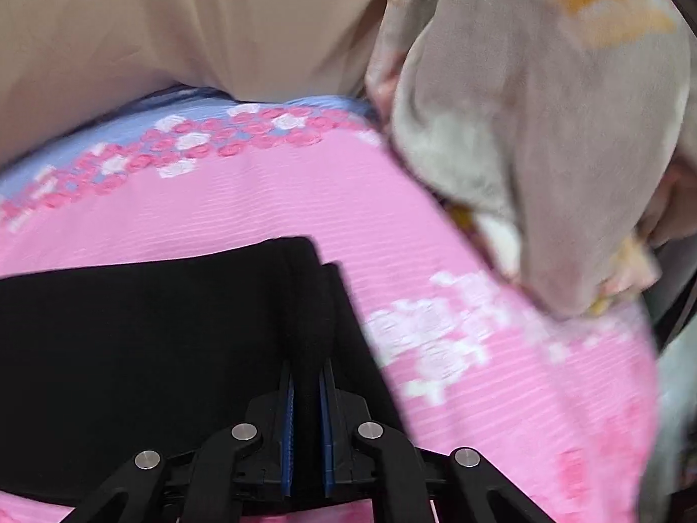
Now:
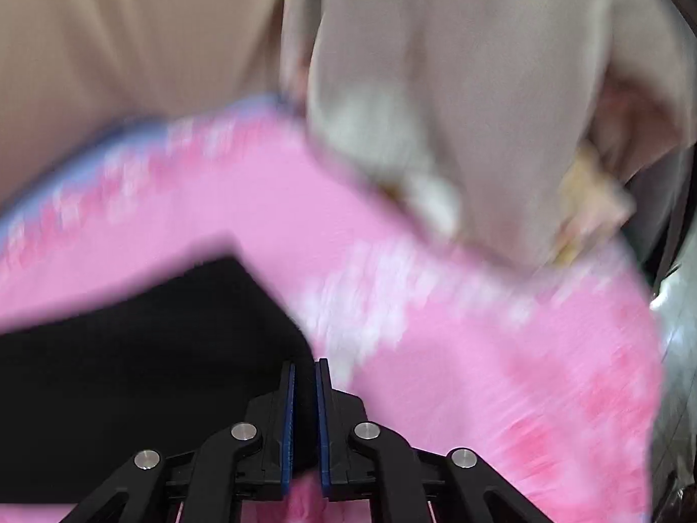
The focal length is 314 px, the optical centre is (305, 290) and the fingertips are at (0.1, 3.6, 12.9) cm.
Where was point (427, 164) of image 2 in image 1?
[498, 204]
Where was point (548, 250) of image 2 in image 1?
[589, 300]
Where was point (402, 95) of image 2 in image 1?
[487, 131]
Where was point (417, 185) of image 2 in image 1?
[484, 222]
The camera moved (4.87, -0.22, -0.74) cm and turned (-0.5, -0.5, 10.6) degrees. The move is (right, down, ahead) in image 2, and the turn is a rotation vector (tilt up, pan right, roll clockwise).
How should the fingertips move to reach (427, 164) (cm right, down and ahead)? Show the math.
Same point in image 1: (498, 204)
Lens distortion: too large to triangulate
Estimated depth ≈ 22.6 cm
Right of the camera ≈ 9.9 cm
Down from the camera ≈ -10.2 cm
Offset = (right, down, depth) − fingertips = (9.9, -10.2, 22.6) − (0.1, 3.6, 12.9) = (9.8, -13.8, 9.7) cm
Would the fingertips close on that exact spot? no
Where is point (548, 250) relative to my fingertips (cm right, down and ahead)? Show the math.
Same point in image 1: (589, 300)
Lens distortion: too large to triangulate
Estimated depth ≈ 18.5 cm
Right of the camera ≈ 18.6 cm
Down from the camera ≈ -3.1 cm
Offset = (right, down, depth) − fingertips = (18.6, -3.1, 18.5) − (0.1, 3.6, 12.9) = (18.5, -6.7, 5.6) cm
Would the fingertips close on that exact spot? no
